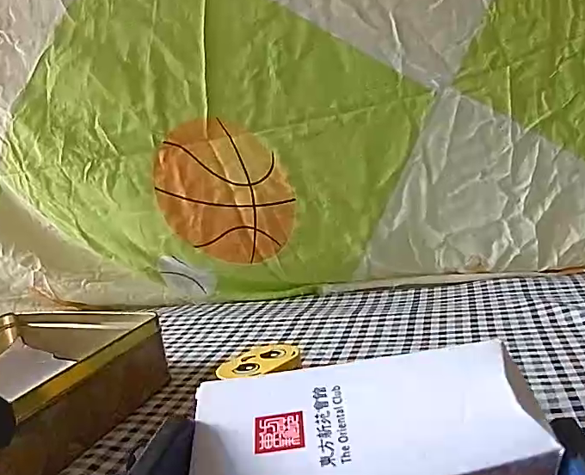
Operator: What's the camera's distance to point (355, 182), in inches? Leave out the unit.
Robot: 21.0
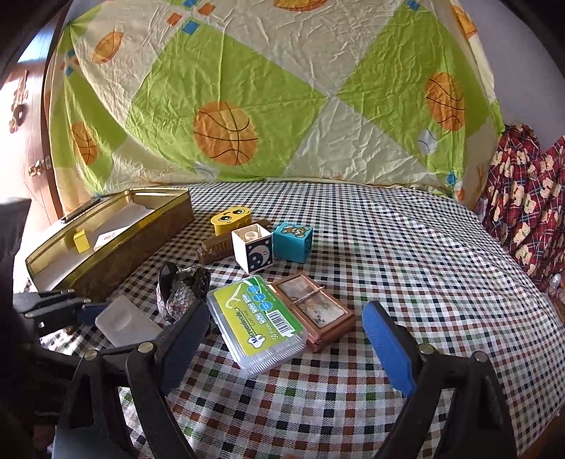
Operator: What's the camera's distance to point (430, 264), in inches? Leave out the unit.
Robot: 9.1
